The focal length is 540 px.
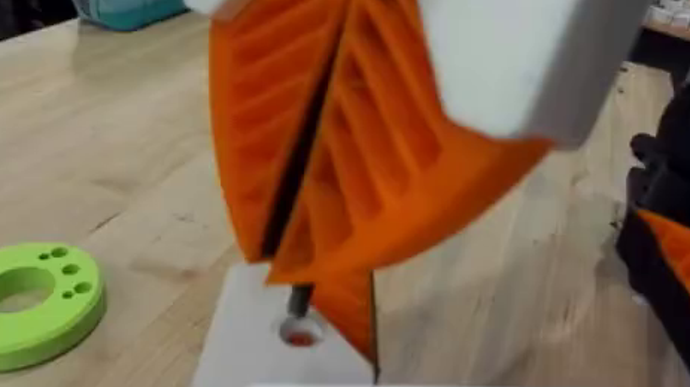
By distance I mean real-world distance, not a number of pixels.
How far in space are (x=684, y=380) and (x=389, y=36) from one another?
35.6cm

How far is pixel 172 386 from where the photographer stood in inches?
11.99

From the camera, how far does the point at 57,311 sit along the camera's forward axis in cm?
31.3

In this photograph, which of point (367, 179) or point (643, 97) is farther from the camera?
point (643, 97)

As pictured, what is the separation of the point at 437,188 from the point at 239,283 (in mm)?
90

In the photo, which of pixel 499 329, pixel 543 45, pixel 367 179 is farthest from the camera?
pixel 499 329

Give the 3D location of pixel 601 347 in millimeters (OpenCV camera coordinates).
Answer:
(175, 105, 361)

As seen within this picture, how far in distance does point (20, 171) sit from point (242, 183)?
38.8 centimetres

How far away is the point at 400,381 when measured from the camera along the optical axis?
1.066 ft

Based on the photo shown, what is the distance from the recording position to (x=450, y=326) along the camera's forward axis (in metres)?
0.363

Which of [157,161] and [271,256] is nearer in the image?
[271,256]

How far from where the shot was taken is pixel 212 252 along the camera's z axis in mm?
396

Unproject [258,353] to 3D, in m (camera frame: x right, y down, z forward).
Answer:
(-0.019, 0.036, 0.122)

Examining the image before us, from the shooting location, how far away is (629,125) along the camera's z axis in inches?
25.86

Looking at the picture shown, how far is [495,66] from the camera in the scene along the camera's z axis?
0.087 meters

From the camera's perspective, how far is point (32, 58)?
0.610 meters

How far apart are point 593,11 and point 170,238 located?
36.5 centimetres

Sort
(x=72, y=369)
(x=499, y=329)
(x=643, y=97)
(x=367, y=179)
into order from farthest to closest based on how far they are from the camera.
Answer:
(x=643, y=97) > (x=499, y=329) > (x=72, y=369) > (x=367, y=179)

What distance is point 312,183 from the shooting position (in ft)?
0.393

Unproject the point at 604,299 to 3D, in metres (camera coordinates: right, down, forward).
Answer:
(0.196, 0.080, 0.400)

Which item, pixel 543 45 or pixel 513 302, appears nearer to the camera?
pixel 543 45

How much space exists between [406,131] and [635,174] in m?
0.471

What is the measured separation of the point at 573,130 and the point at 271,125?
6.9 cm
